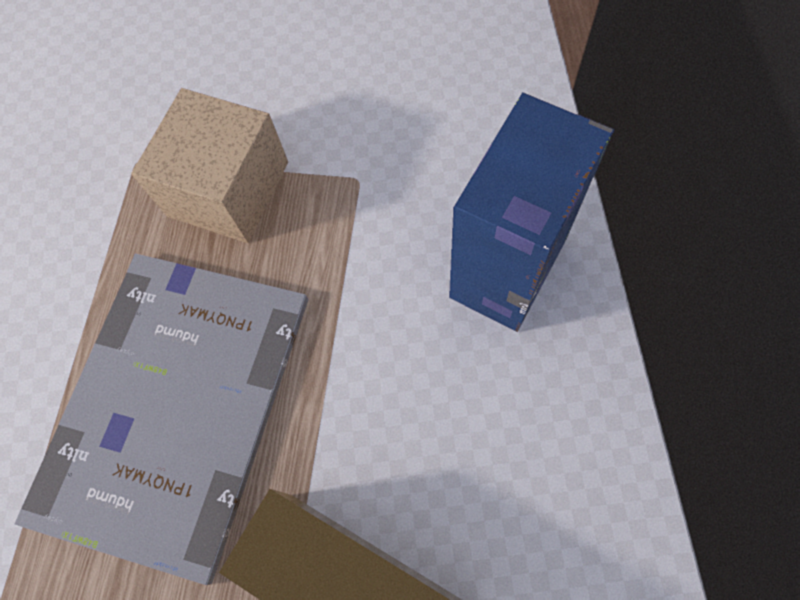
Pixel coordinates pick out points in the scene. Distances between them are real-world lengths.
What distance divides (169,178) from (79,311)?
15.0 centimetres

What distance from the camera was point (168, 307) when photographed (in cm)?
53.9

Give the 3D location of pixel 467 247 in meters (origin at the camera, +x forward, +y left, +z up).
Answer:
(0.432, -0.045, 0.035)

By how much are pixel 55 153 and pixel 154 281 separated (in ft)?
0.607

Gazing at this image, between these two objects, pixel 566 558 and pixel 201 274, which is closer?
pixel 566 558

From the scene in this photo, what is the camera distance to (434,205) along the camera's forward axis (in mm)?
572

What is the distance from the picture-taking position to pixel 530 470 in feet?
1.603

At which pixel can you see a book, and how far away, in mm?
(166, 418), 506 mm

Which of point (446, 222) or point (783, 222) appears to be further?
point (783, 222)

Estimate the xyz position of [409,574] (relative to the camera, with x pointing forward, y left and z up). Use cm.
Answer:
(40.6, -0.6, -17.4)

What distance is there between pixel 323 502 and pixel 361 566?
0.089 meters

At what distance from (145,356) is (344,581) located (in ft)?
0.813

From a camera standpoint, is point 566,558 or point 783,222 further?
point 783,222

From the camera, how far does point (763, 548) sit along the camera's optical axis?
3.035 ft

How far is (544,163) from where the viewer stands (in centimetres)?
39.8

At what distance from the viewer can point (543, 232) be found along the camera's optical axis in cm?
38.1

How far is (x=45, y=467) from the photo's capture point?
1.633ft

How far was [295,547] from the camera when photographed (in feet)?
1.360
